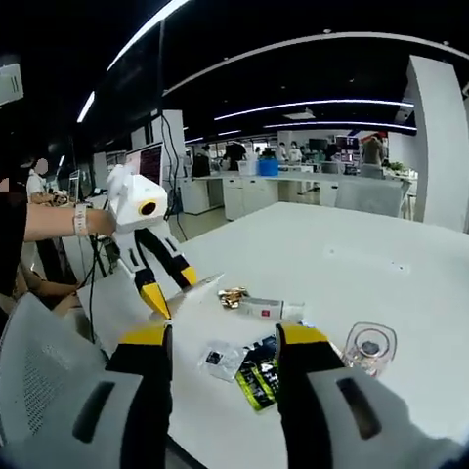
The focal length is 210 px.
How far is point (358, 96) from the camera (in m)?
2.863
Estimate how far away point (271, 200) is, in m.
2.834
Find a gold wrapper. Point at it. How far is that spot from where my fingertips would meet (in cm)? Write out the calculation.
Where the fingertips would meet: at (242, 318), depth ≈ 12.8 cm
Gold wrapper: at (231, 297), depth ≈ 42.5 cm
Ahead = object depth - fingertip depth = 42.5 - 12.8 = 29.7 cm
Right of the fingertips ≈ 0.1 cm
Down from the fingertips ≈ 8.0 cm
Total distance = √(ahead² + right² + down²) = √(29.7² + 0.1² + 8.0²) = 30.8 cm
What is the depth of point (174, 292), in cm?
45.5
